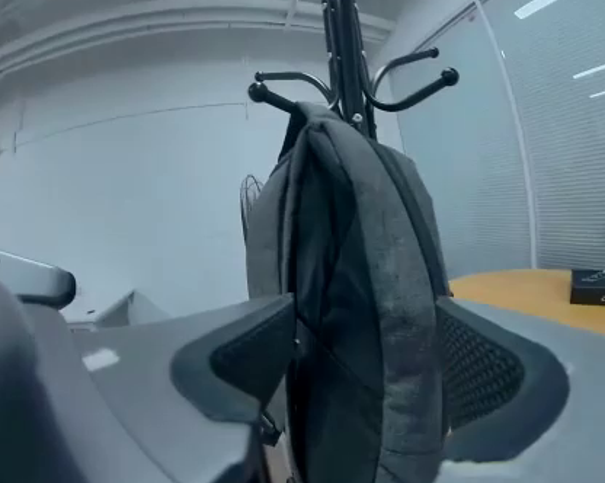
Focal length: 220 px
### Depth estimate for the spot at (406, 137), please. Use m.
1.608 metres

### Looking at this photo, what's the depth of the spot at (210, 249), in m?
1.749 metres

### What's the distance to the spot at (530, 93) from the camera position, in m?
0.552 metres

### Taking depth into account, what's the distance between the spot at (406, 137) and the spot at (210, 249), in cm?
187.8 centimetres

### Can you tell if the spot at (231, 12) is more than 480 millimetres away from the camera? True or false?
true

